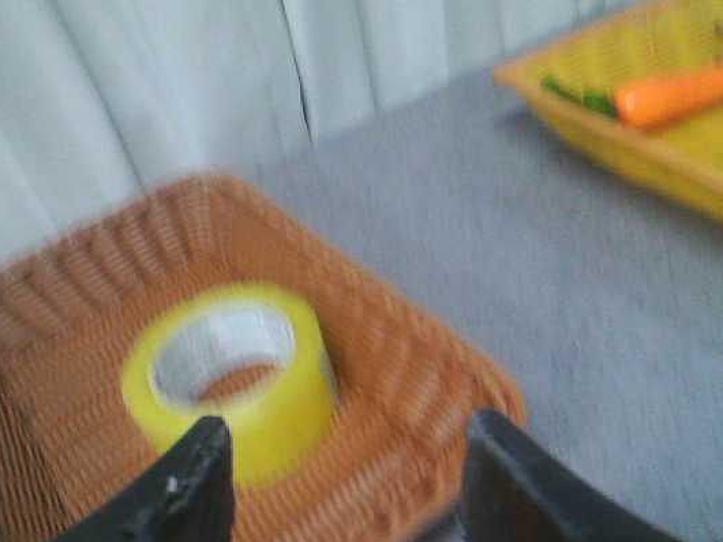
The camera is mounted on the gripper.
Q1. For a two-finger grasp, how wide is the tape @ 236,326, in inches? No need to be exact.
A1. 4 inches.

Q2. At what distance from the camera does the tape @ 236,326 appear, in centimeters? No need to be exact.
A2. 39 centimeters.

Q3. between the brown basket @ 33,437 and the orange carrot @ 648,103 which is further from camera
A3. The orange carrot.

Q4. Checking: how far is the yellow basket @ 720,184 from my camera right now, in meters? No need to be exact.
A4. 0.39 meters.

